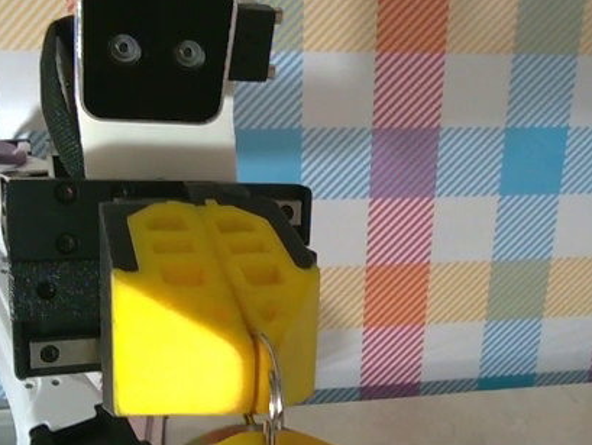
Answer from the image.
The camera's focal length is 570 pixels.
> How far from the camera would you say the spot at pixel (294, 421) is in metres? Tell me briefly.
About 0.67 meters.
> For this image, is the camera closer to the spot at pixel (552, 92) or not, when compared with the spot at pixel (122, 358)? True or false?
False
> Compared with the spot at pixel (123, 408), is the spot at pixel (421, 265) closer to the camera? True or false?
False
> I need the actual distance from the spot at pixel (394, 341) to the spot at pixel (122, 358), not the on-screen one. Use metres. Tell me briefly.
Close to 0.70 meters.
> I'm wondering how far the spot at pixel (421, 228) is from the spot at pixel (294, 421). Use metres. Tell me briefly.
About 0.29 meters apart.
> Kindly provide the distance between the spot at pixel (552, 92) and the spot at pixel (421, 265). Use metres. Tell me briefly.
0.27 meters or so.
